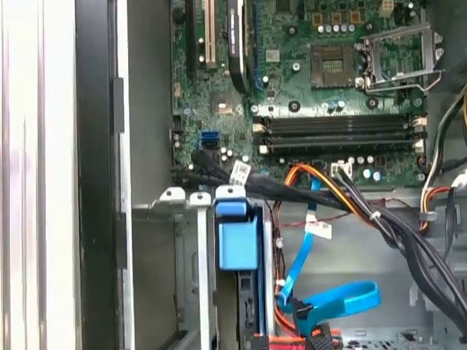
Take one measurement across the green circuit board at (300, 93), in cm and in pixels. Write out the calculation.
Actual size: about 23.8 cm
Opposite edges: (172, 93), (420, 93)
Size in pixels = 420 - 172 = 248 px
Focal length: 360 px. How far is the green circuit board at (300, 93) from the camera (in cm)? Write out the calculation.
Depth = focal length * actual size / size in pixels = 360 * 23.8 / 248 = 34.5 cm
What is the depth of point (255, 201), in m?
0.22
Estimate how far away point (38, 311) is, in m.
0.37
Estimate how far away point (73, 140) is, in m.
0.38
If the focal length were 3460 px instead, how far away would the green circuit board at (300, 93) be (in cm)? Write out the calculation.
Depth = focal length * actual size / size in pixels = 3460 * 23.8 / 248 = 332.0 cm
